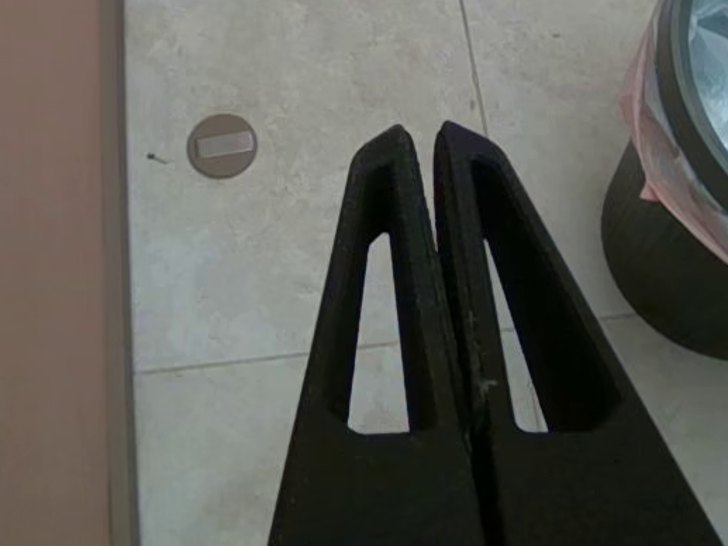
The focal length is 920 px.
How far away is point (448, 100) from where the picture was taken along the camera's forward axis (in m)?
0.78

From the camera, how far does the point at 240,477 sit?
679 millimetres

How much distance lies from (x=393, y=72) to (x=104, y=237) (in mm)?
290

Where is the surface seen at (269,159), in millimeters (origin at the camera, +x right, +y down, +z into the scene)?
(-80, -96, 759)

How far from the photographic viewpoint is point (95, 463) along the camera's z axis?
0.59 meters

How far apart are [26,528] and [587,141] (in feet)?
1.69

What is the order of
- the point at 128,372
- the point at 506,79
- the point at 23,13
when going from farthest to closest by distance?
1. the point at 506,79
2. the point at 128,372
3. the point at 23,13

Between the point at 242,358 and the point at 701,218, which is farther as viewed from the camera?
the point at 242,358

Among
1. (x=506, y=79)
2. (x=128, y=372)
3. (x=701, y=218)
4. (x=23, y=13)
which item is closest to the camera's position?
(x=701, y=218)

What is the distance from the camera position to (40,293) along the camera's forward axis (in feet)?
1.77

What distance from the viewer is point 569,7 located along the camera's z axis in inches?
32.16

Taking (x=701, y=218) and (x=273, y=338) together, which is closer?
(x=701, y=218)

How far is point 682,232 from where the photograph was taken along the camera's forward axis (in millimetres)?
585

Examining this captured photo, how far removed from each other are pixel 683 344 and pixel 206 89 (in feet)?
1.44

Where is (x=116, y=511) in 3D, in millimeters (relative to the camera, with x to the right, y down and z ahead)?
(-165, 157, 618)

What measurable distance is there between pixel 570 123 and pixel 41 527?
1.667 feet

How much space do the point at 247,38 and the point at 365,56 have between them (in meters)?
0.11

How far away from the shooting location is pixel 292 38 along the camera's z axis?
2.629 ft

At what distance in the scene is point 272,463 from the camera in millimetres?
687

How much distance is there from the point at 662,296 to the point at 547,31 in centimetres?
27.8

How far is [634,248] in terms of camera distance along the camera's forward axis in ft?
2.18

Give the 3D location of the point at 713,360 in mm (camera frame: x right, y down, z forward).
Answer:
(260, 64, 700)

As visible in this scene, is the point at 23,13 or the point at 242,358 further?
the point at 242,358
